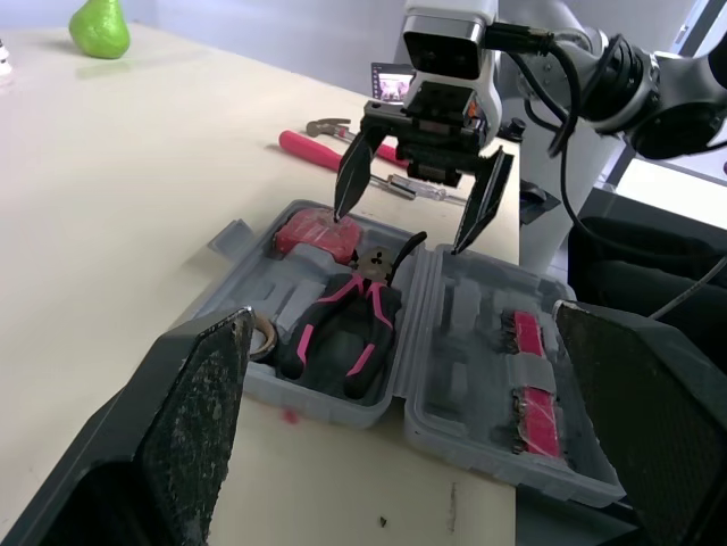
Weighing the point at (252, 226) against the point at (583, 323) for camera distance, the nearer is the point at (583, 323).
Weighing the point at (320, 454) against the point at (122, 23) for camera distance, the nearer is the point at (320, 454).
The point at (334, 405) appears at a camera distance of 215mm.
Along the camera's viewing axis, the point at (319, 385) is 232mm out.
